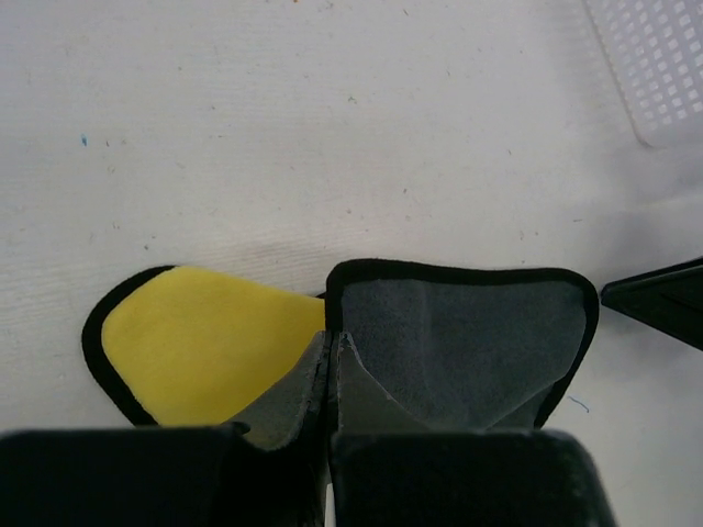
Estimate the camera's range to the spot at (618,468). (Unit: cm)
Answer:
32.6 centimetres.
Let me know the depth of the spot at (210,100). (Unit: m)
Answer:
0.249 metres.
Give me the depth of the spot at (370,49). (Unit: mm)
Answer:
296 millimetres.
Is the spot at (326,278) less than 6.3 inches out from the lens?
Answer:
Nope.
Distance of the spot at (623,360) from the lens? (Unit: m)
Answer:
0.344 metres.
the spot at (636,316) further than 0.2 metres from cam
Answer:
Yep.
